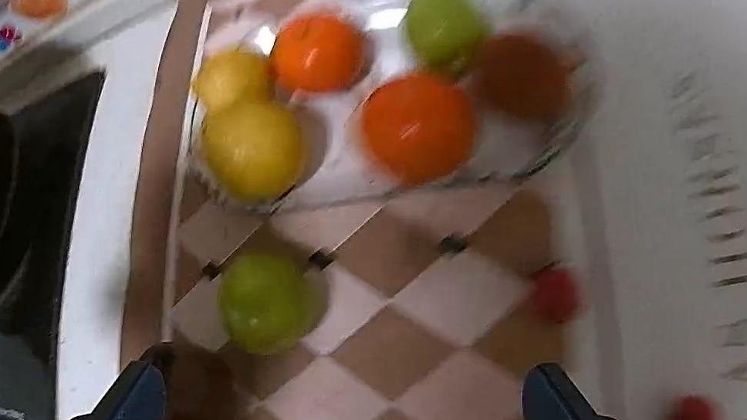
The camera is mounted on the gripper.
> Please state which is smaller in reality, the small red fruit at x=694, y=416 or the green apple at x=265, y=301.
(A) the small red fruit
(B) the green apple
A
> Is the orange at x=420, y=120 too wide for the robot's fingers, which open to 0.12 m?
(A) Yes
(B) No
B
> Horizontally, relative to the orange at x=420, y=120, is the green apple left or right in the picture?
(A) right
(B) left
B
> To put the green apple where the small red fruit at x=694, y=416 is, should it go right or left in the photo?
(A) right
(B) left
A
> If the robot picked up the small red fruit at x=694, y=416, which way would it have to carry it in the image to reach the green apple, down or up?
(A) down
(B) up
B
> With respect to the image's vertical axis, is the green apple displaced down or up from the orange at x=420, y=120?
(A) down
(B) up
A
